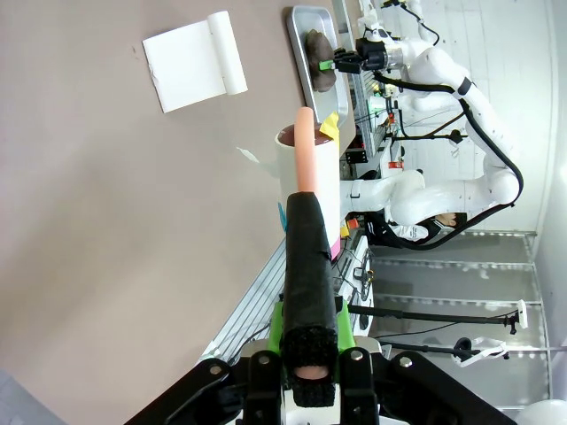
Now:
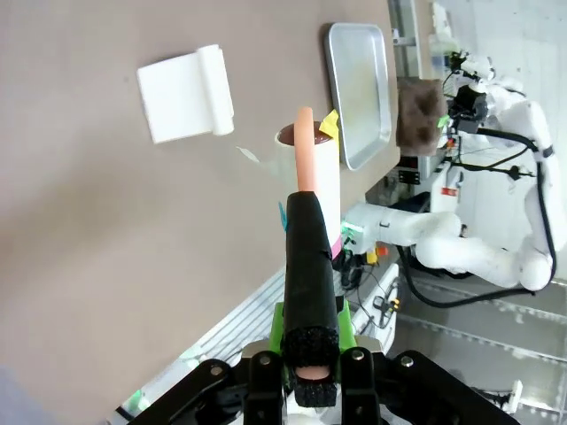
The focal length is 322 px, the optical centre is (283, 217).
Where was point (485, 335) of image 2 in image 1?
[455, 296]
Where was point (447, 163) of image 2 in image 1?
[389, 139]
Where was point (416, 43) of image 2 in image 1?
[348, 27]
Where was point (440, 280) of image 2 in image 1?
[399, 252]
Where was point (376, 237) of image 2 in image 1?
[349, 208]
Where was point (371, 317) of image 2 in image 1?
[355, 288]
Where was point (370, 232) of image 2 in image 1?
[342, 205]
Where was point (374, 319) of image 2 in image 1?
[357, 289]
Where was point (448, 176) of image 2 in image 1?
[392, 151]
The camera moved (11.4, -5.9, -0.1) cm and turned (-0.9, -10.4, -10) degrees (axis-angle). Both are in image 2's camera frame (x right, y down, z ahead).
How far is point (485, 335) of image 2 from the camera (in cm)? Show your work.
Same point in image 1: (455, 296)
Lens distortion: too large to triangulate
Estimated depth ≈ 281.0 cm
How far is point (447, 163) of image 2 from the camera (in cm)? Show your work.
Same point in image 1: (389, 139)
Lens distortion: too large to triangulate
Estimated depth ≈ 220.7 cm
